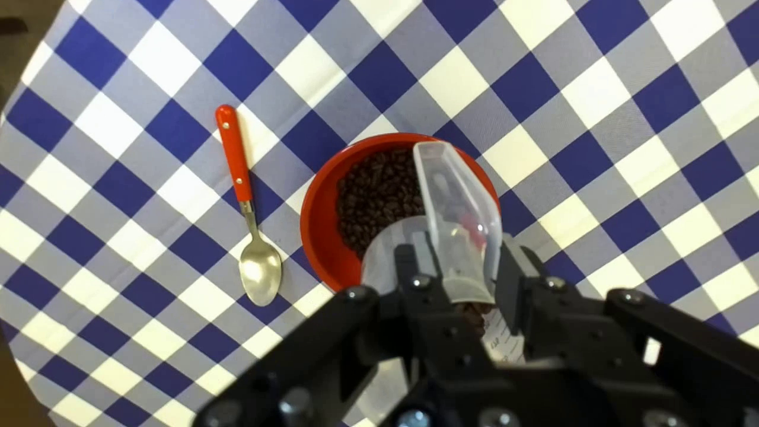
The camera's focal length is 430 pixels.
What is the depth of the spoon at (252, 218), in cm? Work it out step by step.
Physical size ≈ 19.0 cm
Endpoints: (236, 110), (266, 304)
Size in pixels = √((266 - 236)² + (304 - 110)²) = 196 px
Depth = focal length × physical size / size in pixels = 430 × 19.0 / 196 = 41.7 cm
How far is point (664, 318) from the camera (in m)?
0.113
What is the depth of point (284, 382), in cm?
9.0
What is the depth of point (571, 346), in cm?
9.6
